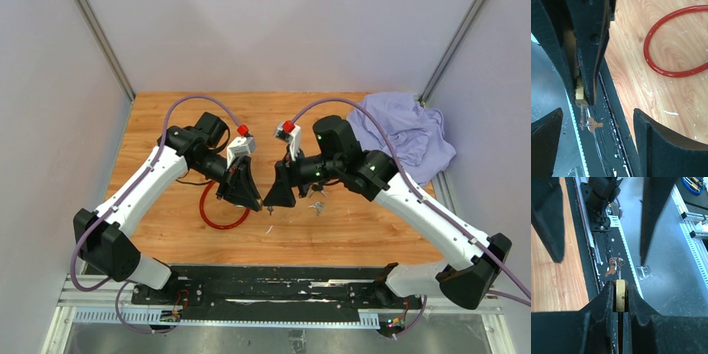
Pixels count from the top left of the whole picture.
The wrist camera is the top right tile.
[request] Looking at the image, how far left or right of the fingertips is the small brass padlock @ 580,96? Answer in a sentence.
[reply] The side-to-side move that centers the gripper on the small brass padlock @ 580,96 is 1.7cm left.
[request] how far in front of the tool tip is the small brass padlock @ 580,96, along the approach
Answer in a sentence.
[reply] The forward offset of the small brass padlock @ 580,96 from the gripper's fingertips along the gripper's pointing direction is 1.6cm.
